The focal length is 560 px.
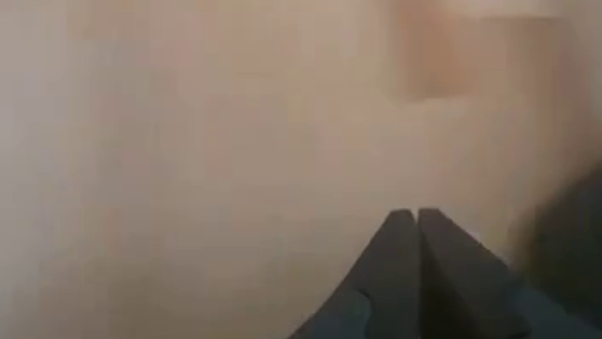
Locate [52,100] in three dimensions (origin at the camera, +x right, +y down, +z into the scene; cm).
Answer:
(-5.3, -1.5, 12.6)

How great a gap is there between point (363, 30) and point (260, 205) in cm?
5.8

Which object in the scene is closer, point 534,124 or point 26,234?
point 26,234

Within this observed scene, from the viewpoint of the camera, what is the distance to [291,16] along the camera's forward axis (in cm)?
14.9

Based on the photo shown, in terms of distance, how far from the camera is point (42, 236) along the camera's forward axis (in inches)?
4.69

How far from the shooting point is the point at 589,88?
17.7 centimetres

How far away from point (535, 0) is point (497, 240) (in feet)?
0.282

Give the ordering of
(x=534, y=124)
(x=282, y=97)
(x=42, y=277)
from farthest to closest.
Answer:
(x=534, y=124)
(x=282, y=97)
(x=42, y=277)

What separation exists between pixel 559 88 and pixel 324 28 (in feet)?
0.268

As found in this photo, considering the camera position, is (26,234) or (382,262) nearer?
(382,262)

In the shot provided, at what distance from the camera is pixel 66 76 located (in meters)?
0.128

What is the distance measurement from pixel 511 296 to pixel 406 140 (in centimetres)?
8.4

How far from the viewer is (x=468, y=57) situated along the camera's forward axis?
16.4 centimetres

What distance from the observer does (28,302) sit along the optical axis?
0.116 meters

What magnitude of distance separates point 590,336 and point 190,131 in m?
0.097

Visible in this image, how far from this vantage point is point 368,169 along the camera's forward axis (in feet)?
0.474

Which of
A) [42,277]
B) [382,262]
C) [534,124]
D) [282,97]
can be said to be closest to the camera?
[382,262]

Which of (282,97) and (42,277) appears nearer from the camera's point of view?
(42,277)

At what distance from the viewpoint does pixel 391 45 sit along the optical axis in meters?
0.156

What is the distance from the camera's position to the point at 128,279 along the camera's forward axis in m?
0.122

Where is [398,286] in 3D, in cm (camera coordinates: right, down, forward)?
(1.3, 1.5, 7.3)

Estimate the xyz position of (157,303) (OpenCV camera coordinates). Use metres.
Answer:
(-0.029, 0.027, 0.122)

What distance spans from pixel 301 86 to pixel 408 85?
3.2 centimetres
